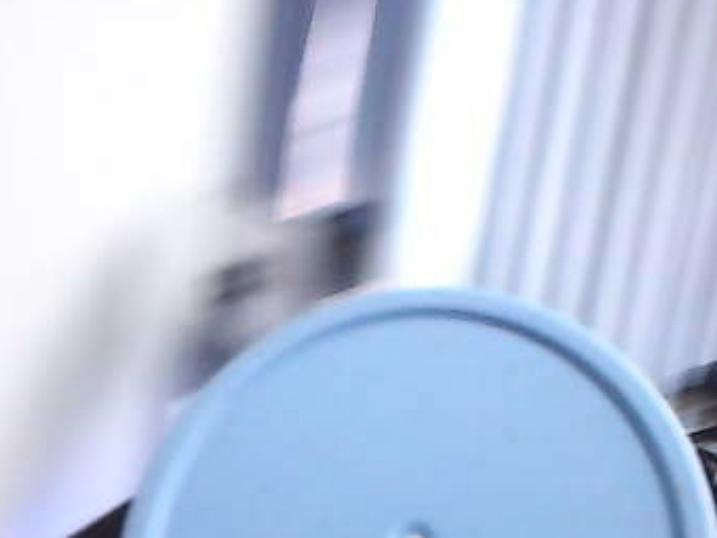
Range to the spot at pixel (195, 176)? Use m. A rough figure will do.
1.40 m
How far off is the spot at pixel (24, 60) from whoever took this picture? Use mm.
1094 mm
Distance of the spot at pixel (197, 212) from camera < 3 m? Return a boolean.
true
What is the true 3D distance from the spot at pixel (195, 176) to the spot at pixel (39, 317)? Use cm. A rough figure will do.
30 cm
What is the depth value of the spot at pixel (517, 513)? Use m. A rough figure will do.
0.09 m
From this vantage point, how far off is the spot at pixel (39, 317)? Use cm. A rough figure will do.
124 cm
